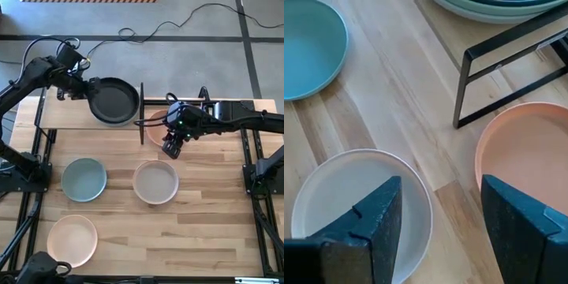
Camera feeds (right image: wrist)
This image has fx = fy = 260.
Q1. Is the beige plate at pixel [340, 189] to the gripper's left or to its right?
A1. Easy: left.

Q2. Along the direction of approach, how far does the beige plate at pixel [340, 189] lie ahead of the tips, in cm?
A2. 22.0 cm.

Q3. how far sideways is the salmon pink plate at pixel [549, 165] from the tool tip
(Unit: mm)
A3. 173 mm right.

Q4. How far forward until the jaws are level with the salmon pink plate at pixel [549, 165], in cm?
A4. Around 23.0 cm to go.

